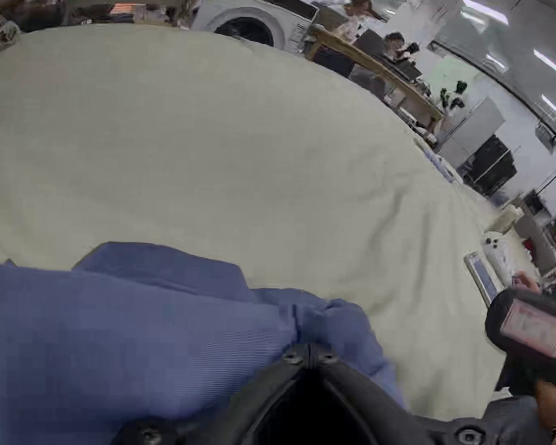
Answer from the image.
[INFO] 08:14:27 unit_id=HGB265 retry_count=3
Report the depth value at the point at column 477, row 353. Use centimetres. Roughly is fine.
The camera is 18 centimetres from the point at column 477, row 353.

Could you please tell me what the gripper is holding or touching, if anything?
The gripper's jaws appear to be touching the edge of a piece of blue fabric.

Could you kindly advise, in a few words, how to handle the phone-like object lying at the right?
Grip gently; avoid pressing its screen.

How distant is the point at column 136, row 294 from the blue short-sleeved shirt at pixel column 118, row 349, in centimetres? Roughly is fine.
Close to 3 centimetres.

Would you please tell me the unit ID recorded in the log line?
The unit ID recorded in the log line is HGB265.

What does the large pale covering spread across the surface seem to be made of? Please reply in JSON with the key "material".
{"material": "fabric"}

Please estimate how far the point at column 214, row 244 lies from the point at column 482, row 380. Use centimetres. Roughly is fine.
They're about 33 centimetres apart.

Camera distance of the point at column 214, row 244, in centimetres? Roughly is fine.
Around 14 centimetres.

